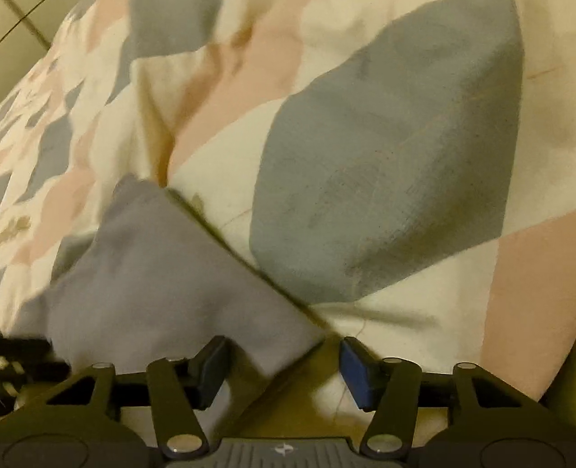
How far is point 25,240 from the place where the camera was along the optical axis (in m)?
0.32

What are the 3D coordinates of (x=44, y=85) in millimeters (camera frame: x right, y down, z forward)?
(-594, -387, 616)

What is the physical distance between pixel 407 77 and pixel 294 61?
77mm

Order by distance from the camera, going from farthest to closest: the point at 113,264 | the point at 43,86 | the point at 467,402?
the point at 43,86 → the point at 113,264 → the point at 467,402

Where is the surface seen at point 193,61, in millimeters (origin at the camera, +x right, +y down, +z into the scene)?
(-75, -141, 241)

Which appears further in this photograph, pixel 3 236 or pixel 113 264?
pixel 3 236

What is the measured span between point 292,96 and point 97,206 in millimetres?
199

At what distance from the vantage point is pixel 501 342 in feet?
0.38

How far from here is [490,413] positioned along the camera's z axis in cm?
5.7

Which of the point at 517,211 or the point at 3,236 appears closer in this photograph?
the point at 517,211

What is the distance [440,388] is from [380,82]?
0.12 meters

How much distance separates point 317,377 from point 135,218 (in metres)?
0.14

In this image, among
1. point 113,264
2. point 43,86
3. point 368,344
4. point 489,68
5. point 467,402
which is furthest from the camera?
point 43,86

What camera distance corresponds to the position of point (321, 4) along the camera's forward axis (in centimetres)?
16.6

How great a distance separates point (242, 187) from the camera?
0.17 m

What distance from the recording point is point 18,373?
142 mm

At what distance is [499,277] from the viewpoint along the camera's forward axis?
0.12m

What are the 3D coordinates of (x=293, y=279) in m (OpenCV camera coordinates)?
(0.002, 0.020, 0.149)

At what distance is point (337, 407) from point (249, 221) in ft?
0.31

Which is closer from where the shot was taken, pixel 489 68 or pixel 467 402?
pixel 467 402

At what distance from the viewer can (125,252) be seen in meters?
0.19

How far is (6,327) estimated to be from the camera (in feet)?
0.84

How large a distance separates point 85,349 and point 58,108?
0.42m
